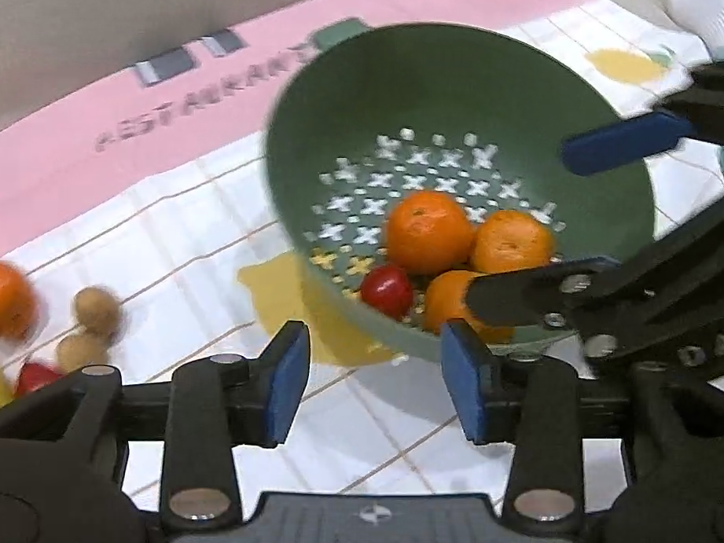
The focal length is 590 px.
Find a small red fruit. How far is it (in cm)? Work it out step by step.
Position in the image: (386, 288)
Endpoints: (366, 276), (413, 302)
Span in pixels = √((413 − 366)² + (302 − 276)²) = 54 px
Physical span ≈ 2.7 cm
Distance from the camera = focal length × physical span ÷ span in pixels = 590 × 2.7 ÷ 54 = 29.5 cm
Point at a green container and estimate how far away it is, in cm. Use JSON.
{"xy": [399, 110], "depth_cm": 36.2}
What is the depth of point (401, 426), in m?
0.272
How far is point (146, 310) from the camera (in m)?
0.295
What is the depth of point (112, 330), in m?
0.279
